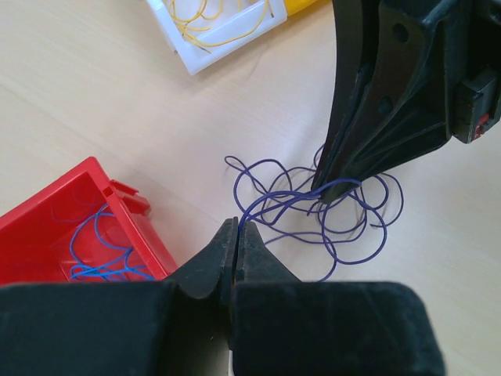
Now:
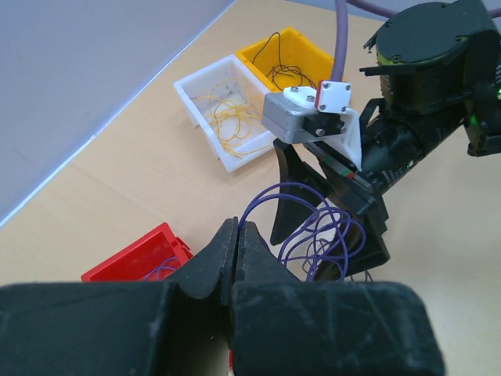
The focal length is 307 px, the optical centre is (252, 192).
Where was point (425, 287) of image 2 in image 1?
[450, 242]
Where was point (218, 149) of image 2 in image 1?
[173, 35]
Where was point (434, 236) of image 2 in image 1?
[470, 174]
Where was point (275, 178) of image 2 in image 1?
[261, 88]
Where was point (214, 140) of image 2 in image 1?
[166, 21]
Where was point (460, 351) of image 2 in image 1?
[482, 318]
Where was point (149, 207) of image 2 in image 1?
[78, 124]
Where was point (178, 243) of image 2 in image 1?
[114, 190]
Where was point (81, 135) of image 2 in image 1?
out of view
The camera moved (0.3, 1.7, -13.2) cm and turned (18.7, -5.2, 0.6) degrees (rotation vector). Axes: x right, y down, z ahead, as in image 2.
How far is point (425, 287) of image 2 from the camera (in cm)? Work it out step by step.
Same point in image 1: (450, 242)
Lens distortion: small
Without the rotation = (450, 242) rotated by (-18.7, 5.2, -0.6) degrees = (521, 360)
Shift in x = 521 - 425 = 96 px
Pixels from centre = 521 - 252 = 269 px
Depth = (focal length × move right - pixels from centre × move ahead) / shift = (307 × 0.3 - 269 × (-13.2)) / 96 = (92.1 - (-3550.8)) / 96 = 3642.9 / 96 = 37.9 cm
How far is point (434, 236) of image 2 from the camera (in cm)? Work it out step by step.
Same point in image 1: (470, 174)
Lens distortion: small
Without the rotation = (470, 174) rotated by (-18.7, 5.2, -0.6) degrees = (524, 276)
Shift in x = 524 - 434 = 90 px
Pixels from centre = 524 - 252 = 272 px
Depth = (focal length × move right - pixels from centre × move ahead) / shift = (307 × 0.3 - 272 × (-13.2)) / 90 = (92.1 - (-3590.4)) / 90 = 3682.5 / 90 = 40.9 cm
